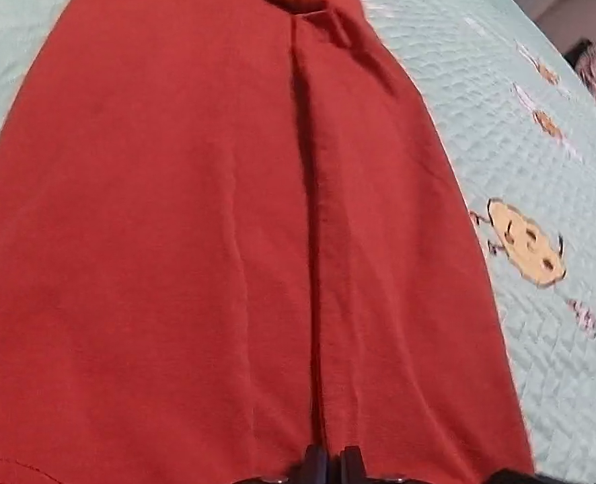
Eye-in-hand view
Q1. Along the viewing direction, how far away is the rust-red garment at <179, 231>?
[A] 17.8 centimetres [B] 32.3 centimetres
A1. [A]

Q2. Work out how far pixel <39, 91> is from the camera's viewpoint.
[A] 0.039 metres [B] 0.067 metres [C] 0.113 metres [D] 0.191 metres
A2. [D]

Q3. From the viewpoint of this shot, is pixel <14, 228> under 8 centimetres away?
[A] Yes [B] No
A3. [B]

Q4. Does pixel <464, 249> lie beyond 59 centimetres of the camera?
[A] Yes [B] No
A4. [B]

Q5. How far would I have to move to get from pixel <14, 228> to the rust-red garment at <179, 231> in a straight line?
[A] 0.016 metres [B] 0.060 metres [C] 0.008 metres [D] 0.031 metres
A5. [B]

